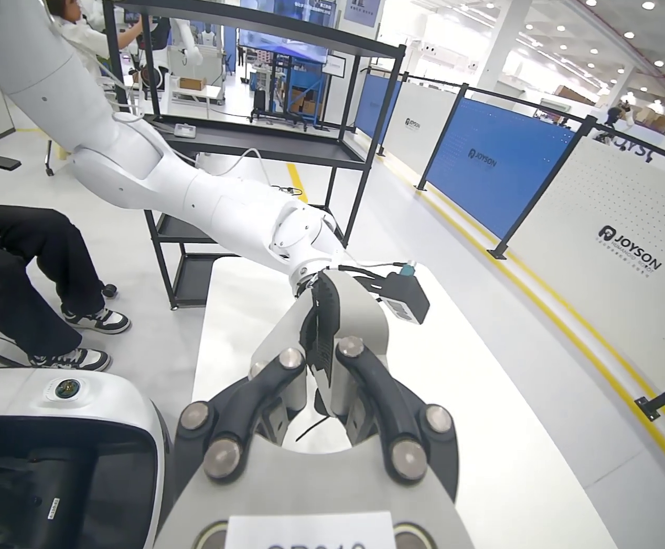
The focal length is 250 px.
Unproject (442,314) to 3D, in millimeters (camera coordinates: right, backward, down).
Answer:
(248, -572, 86)

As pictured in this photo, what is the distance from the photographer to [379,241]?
1440mm

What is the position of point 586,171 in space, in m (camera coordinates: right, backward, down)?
(1.243, -1.149, -0.501)

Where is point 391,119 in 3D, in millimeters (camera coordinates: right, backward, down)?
(518, -2129, -1342)

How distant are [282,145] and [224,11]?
13.42 inches

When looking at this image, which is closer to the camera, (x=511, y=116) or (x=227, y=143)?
(x=227, y=143)

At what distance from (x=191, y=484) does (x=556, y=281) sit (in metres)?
1.769

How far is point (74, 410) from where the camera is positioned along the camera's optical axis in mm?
438

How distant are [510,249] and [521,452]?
56.34 inches

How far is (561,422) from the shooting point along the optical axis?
2.958 feet

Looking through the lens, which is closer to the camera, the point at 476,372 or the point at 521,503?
the point at 521,503

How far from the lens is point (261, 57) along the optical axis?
2.091 metres

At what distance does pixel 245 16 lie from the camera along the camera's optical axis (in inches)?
20.95

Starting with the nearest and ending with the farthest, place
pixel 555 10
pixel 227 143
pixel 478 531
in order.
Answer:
pixel 478 531 → pixel 227 143 → pixel 555 10

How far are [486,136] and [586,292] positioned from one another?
1062mm

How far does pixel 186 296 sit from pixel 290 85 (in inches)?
84.27

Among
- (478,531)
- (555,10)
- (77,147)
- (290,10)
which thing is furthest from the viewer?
(555,10)

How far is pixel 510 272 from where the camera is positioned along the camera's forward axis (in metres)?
1.454

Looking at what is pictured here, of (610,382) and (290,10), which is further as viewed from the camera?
(290,10)

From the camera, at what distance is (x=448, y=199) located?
74.62 inches

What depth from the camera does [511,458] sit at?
386 millimetres

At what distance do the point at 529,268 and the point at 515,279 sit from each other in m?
0.114

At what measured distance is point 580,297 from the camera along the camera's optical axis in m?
1.238
